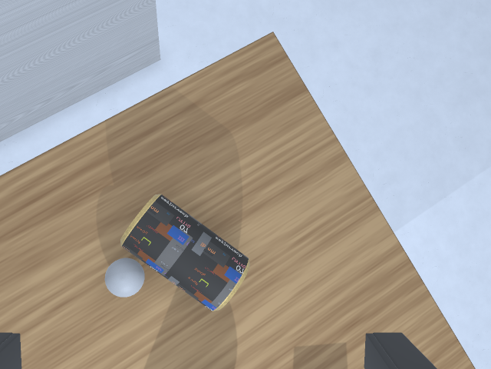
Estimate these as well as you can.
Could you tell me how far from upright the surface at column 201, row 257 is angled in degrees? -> 80°.
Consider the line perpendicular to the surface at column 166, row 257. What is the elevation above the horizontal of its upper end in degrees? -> 64°.
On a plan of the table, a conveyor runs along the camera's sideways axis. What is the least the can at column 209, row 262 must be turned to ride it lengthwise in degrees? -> 36°.
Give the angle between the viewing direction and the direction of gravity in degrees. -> 11°.
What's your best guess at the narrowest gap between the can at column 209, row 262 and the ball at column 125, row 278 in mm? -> 6 mm.
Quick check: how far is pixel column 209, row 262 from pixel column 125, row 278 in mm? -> 87 mm.
